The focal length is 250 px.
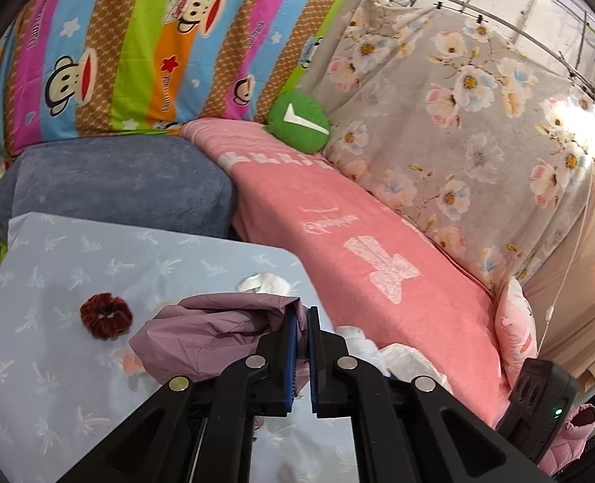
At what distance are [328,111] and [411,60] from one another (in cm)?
54.0

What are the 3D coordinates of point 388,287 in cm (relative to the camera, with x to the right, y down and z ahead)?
(22.9, 11.5, 59.0)

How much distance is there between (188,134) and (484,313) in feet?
4.51

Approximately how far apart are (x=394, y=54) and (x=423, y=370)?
1.27 m

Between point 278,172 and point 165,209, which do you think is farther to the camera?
point 278,172

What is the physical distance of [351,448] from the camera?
0.27 metres

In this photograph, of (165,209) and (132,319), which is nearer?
(132,319)

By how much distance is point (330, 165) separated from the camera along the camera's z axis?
129.8 cm

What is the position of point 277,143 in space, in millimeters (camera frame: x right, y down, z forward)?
(-96, -455, 1090)

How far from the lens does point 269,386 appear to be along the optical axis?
2.60 inches

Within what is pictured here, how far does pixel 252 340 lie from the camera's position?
117mm

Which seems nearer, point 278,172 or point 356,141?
point 278,172

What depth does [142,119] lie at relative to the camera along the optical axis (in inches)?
27.55

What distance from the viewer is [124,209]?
0.50 meters

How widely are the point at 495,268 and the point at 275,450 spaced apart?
1115 mm

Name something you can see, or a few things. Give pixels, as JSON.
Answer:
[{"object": "mauve cloth", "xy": [202, 330]}]

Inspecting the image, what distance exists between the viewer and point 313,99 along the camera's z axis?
1.19 m

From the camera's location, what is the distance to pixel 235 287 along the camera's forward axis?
44.0cm
